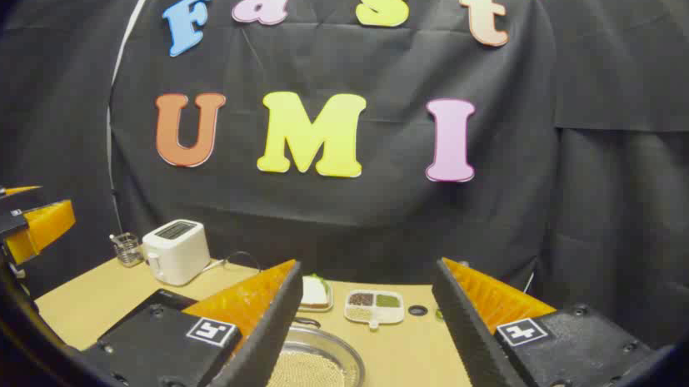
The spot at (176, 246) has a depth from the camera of 648 mm.
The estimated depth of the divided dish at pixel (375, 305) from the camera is 678 mm.
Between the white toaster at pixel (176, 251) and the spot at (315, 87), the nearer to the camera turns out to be the white toaster at pixel (176, 251).
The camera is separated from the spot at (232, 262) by 874 mm.
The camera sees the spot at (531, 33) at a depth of 676 mm.
